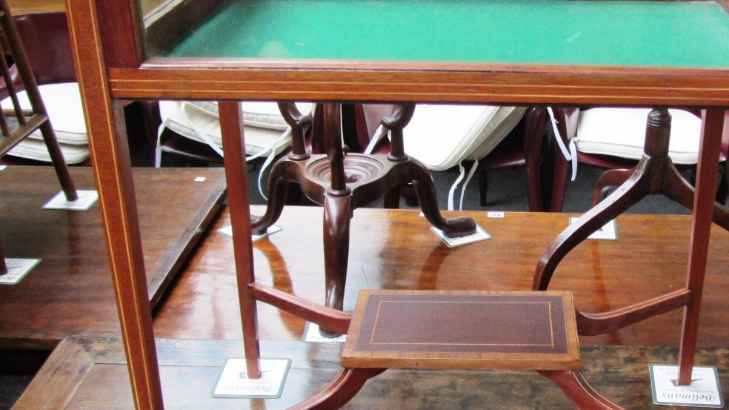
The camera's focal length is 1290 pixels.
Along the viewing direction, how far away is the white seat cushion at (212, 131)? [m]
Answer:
1.91 metres.
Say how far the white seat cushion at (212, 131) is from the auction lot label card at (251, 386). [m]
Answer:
0.71 metres.
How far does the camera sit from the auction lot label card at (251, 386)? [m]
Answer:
1.28 metres.
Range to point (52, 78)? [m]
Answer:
2.03 metres.
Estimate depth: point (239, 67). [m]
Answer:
0.89 metres.
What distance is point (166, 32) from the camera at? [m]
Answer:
0.92 metres.
